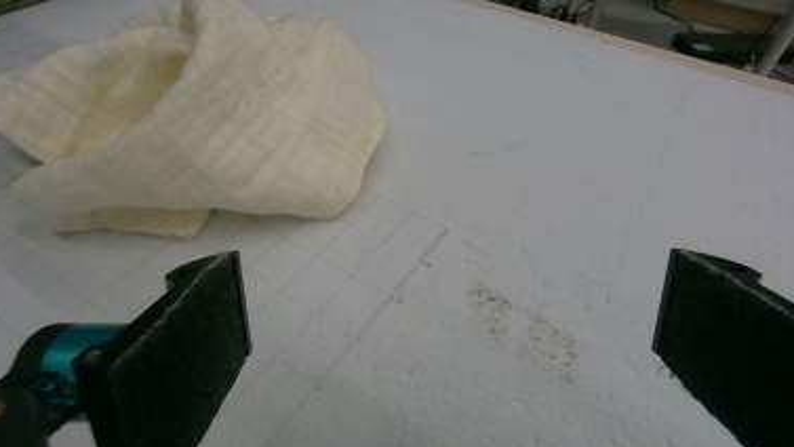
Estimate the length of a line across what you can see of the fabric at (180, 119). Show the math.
Real size ≈ 16.9 cm
Edges: (17, 143), (376, 92)
Size in pixels = sqrt((376 - 17)^2 + (143 - 92)^2) = 363 px
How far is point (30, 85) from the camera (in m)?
0.203
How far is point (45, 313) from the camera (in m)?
0.177
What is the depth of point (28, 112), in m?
0.204
